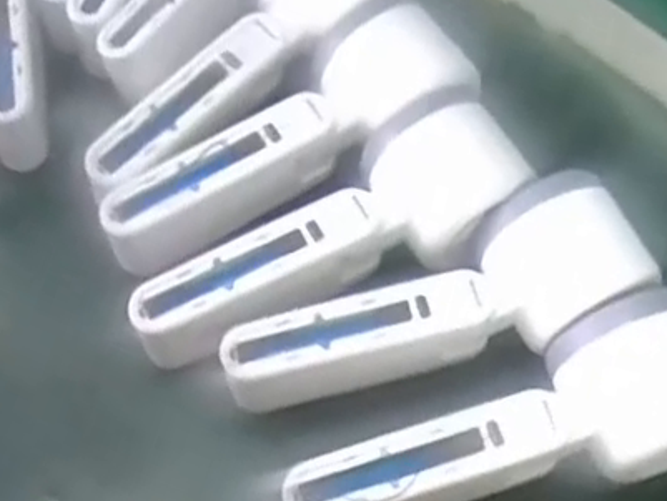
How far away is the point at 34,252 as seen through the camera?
1.479ft

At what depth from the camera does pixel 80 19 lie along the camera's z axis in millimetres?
440

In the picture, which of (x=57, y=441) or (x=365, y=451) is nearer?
(x=365, y=451)

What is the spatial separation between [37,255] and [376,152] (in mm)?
152

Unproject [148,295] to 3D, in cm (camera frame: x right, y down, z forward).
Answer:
(-6.8, 1.6, 38.7)

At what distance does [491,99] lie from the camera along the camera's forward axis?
472mm

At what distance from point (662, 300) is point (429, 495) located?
4.33 inches

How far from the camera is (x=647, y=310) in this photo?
38.2cm

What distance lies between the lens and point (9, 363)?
438mm

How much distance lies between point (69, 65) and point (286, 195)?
112 millimetres

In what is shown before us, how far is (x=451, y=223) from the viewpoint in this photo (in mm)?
404

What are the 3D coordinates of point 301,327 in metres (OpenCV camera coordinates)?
(-0.012, 0.028, 0.385)

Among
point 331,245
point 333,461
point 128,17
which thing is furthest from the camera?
point 128,17

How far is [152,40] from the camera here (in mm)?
440

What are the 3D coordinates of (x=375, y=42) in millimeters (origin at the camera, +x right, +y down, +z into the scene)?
(17, -86, 436)

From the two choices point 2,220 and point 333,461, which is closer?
point 333,461

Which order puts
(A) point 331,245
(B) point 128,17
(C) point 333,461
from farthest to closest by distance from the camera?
1. (B) point 128,17
2. (A) point 331,245
3. (C) point 333,461

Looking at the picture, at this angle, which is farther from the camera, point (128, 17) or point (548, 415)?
point (128, 17)

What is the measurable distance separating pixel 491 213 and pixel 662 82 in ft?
0.47

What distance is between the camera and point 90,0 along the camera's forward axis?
0.45 metres

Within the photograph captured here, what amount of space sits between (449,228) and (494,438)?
0.273ft

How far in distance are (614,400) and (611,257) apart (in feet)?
0.20

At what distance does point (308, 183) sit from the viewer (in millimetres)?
444
